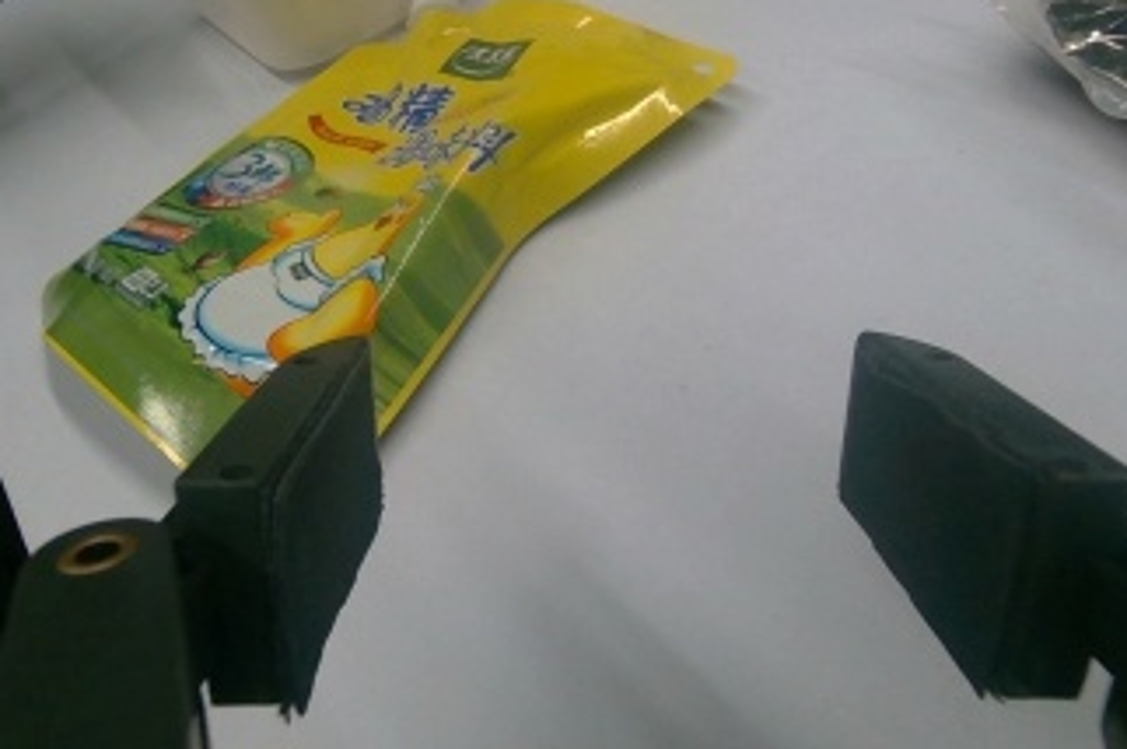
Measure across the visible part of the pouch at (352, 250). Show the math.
Real size ≈ 19.3 cm
Endpoints: (129, 422), (640, 29)
Size in the image = sqrt((640 - 129)^2 + (422 - 29)^2) = 645 px
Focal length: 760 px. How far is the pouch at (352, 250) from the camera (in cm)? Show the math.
Distance from the camera = focal length * real size / size in the image = 760 * 19.3 / 645 = 22.7 cm
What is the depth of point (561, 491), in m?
0.168
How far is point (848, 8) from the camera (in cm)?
27.5
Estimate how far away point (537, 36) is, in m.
0.254
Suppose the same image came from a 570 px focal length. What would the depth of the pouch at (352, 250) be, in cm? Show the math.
Distance from the camera = focal length * real size / size in the image = 570 * 19.3 / 645 = 17.1 cm
